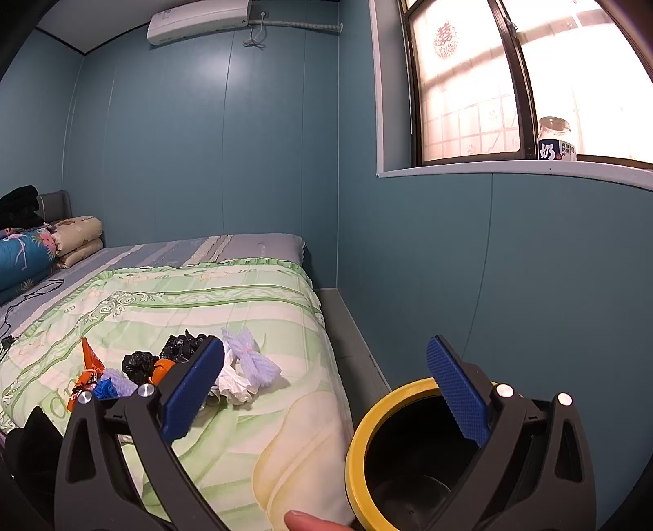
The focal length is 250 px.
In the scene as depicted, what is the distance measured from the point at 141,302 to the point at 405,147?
1.194 meters

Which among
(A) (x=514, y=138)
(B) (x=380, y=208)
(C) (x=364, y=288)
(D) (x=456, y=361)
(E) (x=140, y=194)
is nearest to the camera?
(D) (x=456, y=361)

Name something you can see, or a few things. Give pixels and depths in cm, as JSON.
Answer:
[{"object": "bin", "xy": [359, 441], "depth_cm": 22.6}]

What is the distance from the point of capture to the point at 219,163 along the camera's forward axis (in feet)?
5.317

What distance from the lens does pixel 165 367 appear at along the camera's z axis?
31.6 centimetres

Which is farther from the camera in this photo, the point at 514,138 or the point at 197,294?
the point at 197,294

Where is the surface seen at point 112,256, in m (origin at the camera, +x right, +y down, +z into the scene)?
(-1.514, -0.065, 1.297)

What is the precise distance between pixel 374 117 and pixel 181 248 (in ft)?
4.481

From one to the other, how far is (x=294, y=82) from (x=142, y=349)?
6.280ft

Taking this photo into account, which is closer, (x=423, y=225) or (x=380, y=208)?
(x=423, y=225)

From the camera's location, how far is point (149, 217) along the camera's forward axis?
5.337ft

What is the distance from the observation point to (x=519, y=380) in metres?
0.327

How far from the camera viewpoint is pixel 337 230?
189.6cm

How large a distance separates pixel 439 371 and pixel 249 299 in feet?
1.897

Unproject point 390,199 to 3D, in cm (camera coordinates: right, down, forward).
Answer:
(25.0, -25.4, 92.2)

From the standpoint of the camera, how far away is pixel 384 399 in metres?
0.284

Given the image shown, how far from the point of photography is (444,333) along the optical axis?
1.962ft

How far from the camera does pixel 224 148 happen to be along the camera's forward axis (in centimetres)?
159.3
